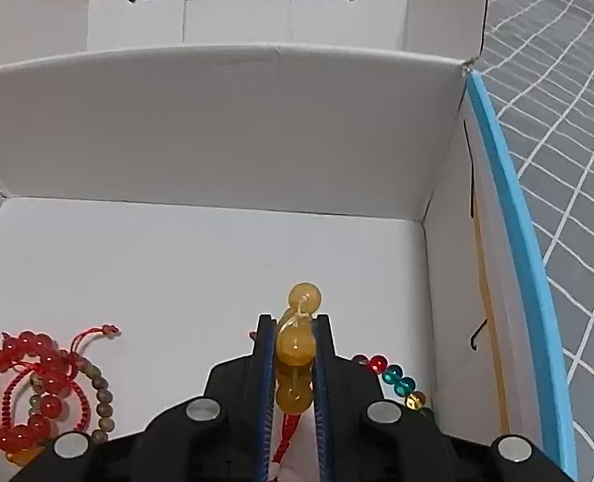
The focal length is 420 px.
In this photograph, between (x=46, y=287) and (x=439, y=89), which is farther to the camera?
(x=46, y=287)

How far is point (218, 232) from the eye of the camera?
26.6 cm

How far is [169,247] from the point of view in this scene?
260mm

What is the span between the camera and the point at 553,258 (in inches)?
9.85

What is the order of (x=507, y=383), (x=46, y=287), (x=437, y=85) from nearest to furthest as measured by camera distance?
(x=507, y=383)
(x=437, y=85)
(x=46, y=287)

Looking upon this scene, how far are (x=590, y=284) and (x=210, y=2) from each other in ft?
1.380

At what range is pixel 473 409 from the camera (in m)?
0.146

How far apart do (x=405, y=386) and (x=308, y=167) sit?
0.132 meters

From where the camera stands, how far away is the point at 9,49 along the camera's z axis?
26.5 centimetres

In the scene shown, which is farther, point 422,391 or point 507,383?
point 422,391

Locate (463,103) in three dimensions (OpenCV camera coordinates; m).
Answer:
(0.080, -0.065, 0.184)

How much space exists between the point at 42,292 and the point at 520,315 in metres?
0.267

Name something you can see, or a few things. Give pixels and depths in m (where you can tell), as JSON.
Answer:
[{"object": "open white cardboard box", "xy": [204, 123], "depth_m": 0.220}, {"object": "multicoloured bead bracelet", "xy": [393, 380]}, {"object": "yellow amber bead bracelet", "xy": [297, 349]}]

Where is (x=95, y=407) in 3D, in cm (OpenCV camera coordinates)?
(-10.8, 9.1, 19.7)

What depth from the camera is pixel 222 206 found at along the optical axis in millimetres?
277

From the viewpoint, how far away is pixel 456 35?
0.204 m

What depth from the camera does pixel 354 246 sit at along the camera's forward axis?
0.259 metres
